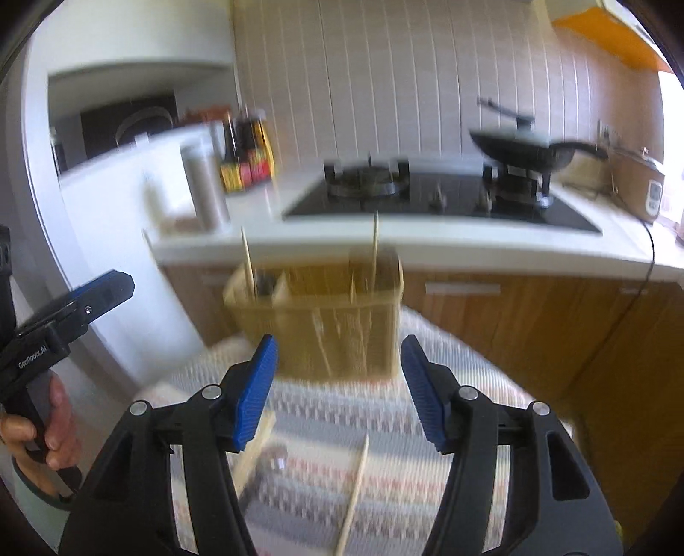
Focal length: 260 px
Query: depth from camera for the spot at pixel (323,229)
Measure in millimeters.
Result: 451 mm
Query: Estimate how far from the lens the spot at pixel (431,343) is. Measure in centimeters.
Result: 34.9 cm
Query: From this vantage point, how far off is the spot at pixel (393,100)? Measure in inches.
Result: 28.5 in
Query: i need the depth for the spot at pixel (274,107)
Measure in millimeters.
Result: 801 mm
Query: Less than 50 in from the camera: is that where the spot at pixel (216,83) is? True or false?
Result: True
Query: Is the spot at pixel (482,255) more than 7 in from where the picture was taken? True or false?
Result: True
